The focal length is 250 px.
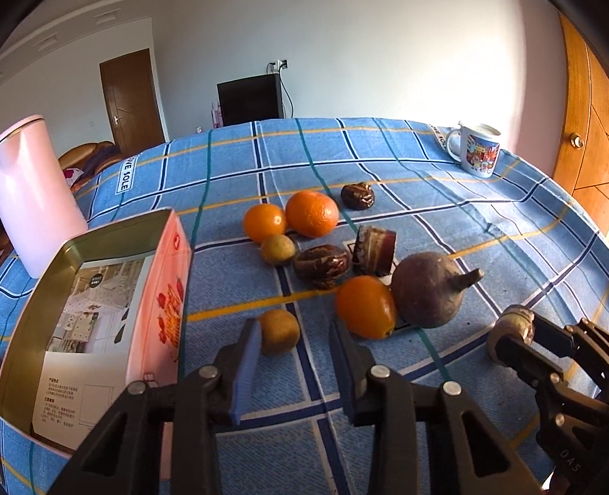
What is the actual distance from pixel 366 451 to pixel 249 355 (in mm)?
77

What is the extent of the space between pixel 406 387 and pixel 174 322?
14.1 centimetres

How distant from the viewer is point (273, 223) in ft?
0.65

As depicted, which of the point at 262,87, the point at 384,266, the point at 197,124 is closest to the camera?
the point at 384,266

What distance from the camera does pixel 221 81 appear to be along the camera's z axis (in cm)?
188.7

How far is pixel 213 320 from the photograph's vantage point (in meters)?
0.15

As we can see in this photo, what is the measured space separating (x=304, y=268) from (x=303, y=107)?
5.399 feet

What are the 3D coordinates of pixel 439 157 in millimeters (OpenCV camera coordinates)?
(269, -183, 411)

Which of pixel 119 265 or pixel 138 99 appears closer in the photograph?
pixel 119 265

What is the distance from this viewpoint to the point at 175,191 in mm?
315

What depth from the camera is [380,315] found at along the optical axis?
0.419 ft

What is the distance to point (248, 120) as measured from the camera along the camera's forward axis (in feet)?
5.48

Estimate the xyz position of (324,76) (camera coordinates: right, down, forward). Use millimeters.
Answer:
(134, -1071, 1247)

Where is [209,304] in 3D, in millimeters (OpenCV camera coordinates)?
(-69, 41, 164)

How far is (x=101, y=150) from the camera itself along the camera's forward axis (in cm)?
229.3

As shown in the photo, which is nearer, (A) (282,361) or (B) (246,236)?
(A) (282,361)

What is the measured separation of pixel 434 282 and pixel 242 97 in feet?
6.34

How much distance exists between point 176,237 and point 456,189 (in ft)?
1.19

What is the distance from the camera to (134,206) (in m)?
0.29

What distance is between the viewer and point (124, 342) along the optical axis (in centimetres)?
13.1

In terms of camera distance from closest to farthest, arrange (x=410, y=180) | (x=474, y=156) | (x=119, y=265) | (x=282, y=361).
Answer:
(x=282, y=361), (x=119, y=265), (x=410, y=180), (x=474, y=156)

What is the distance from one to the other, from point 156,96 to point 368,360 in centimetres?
466.9

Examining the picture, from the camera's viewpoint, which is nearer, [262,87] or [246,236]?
[246,236]
